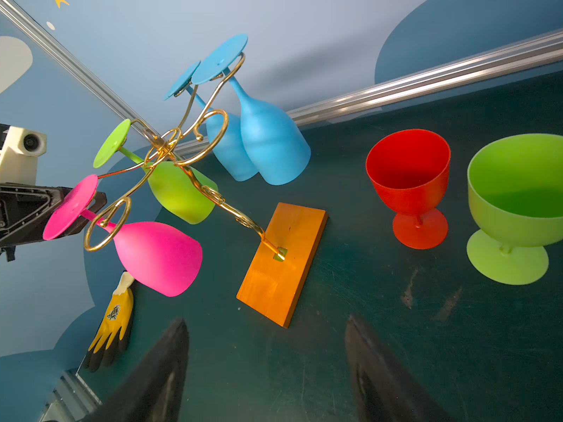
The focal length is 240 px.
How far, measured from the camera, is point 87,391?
1.934ft

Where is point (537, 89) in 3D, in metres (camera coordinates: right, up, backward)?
(0.423, 0.189, -0.423)

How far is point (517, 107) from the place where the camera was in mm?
426

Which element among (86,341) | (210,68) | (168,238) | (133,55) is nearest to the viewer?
(210,68)

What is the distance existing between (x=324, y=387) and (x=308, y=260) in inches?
7.05

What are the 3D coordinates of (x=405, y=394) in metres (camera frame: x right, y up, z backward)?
(0.031, -0.043, -0.066)

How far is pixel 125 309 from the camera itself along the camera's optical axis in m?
0.643

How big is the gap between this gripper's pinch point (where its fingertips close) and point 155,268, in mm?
228

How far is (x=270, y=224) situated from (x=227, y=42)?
0.347 metres

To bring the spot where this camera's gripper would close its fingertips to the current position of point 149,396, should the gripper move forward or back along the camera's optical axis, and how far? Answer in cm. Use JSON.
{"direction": "back", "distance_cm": 3.2}

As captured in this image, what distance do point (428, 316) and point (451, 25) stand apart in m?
0.431

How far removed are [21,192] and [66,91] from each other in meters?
0.650

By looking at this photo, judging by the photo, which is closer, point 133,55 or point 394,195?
point 394,195

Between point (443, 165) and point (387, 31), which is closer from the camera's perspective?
point (443, 165)

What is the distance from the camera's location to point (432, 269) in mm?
372

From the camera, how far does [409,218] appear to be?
41.7 centimetres

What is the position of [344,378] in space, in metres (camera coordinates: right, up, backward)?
(0.087, -0.220, -0.358)

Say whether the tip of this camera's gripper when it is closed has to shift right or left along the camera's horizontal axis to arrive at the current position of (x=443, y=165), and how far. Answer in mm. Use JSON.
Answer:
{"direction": "right", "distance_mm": 193}

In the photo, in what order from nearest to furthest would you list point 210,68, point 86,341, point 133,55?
point 210,68 < point 133,55 < point 86,341

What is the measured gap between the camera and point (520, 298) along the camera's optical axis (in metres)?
0.318

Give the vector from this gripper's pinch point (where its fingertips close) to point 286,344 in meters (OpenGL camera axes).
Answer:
(0.014, -0.164, -0.318)

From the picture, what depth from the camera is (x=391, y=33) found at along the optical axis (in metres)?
0.432

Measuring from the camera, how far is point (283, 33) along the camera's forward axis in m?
0.470

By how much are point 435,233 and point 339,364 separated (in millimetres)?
235

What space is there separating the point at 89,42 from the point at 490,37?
0.926 meters

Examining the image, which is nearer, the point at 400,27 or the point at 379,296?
the point at 379,296

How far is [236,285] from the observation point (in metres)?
0.522
